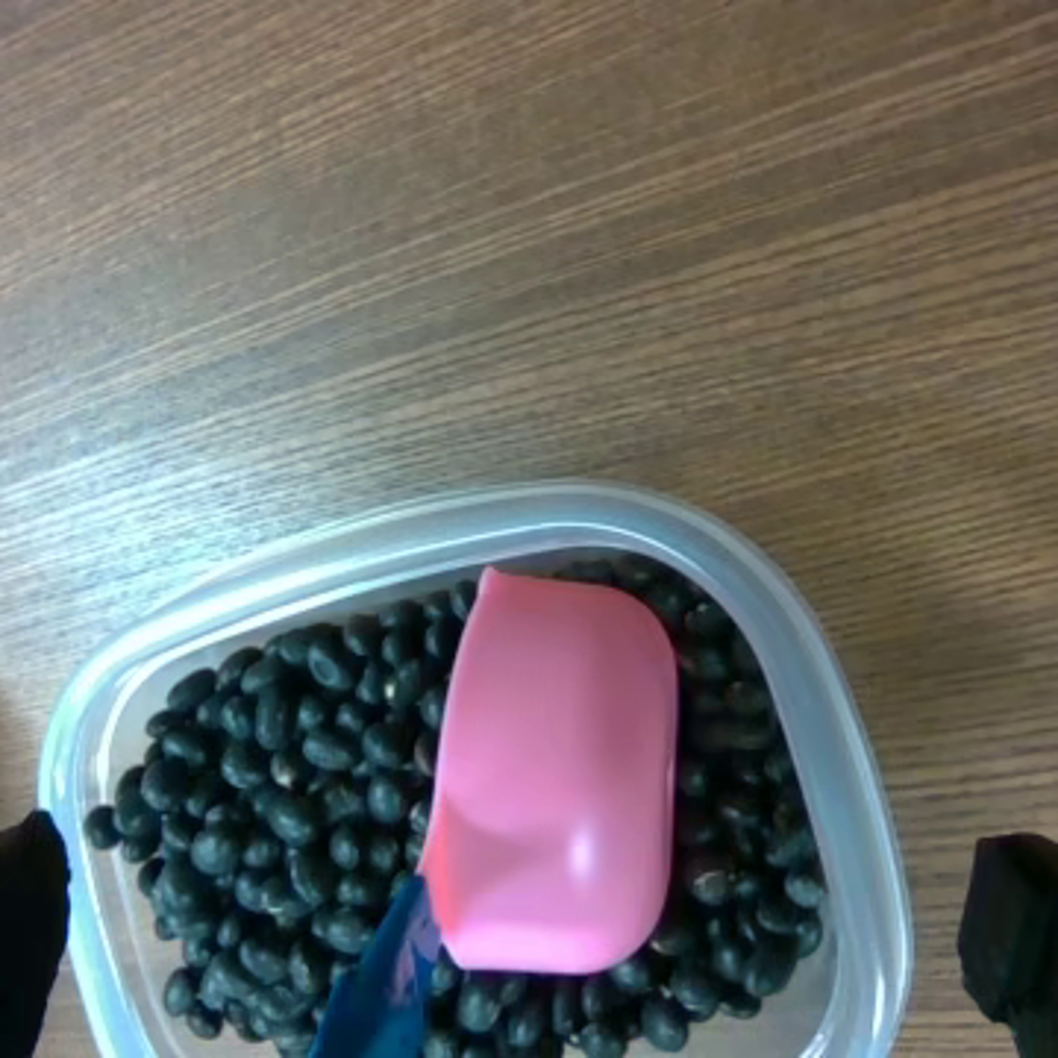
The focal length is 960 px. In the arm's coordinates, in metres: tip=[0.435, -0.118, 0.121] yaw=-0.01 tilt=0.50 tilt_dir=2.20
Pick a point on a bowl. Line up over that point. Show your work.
Bowl: pixel (395, 553)
Where the gripper would land: (672, 709)
Error right in the picture ≈ -0.048 m
Error up in the picture ≈ 0.028 m
Picture right, in the arm's axes = (cos(yaw), sin(yaw)) = (cos(-0.01), sin(-0.01)) = (1.000, -0.010)
Picture up, in the arm's axes = (-sin(yaw), cos(yaw)) = (0.010, 1.000)
Move = error right × picture right + error up × picture up = -0.048 × (1.000, -0.010) + 0.028 × (0.010, 1.000) = (-0.048, 0.028) m
Target = tip + move = (0.435, -0.118) + (-0.048, 0.028) = (0.387, -0.090) m
Length of the move = √((-0.048)² + 0.028²) = 0.056 m
Lined up already (within 0.02 m)? 0.056 ≥ 0.02, so no
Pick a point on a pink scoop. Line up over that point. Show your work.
Pink scoop: pixel (551, 812)
Where the gripper would land: (672, 709)
Error right in the picture ≈ -0.016 m
Error up in the picture ≈ -0.013 m
Picture right, in the arm's axes = (cos(yaw), sin(yaw)) = (cos(-0.01), sin(-0.01)) = (1.000, -0.010)
Picture up, in the arm's axes = (-sin(yaw), cos(yaw)) = (0.010, 1.000)
Move = error right × picture right + error up × picture up = -0.016 × (1.000, -0.010) + (-0.013) × (0.010, 1.000) = (-0.016, -0.013) m
Target = tip + move = (0.435, -0.118) + (-0.016, -0.013) = (0.419, -0.131) m
Length of the move = √((-0.016)² + (-0.013)²) = 0.021 m
Lined up already (within 0.02 m)? 0.021 ≥ 0.02, so no
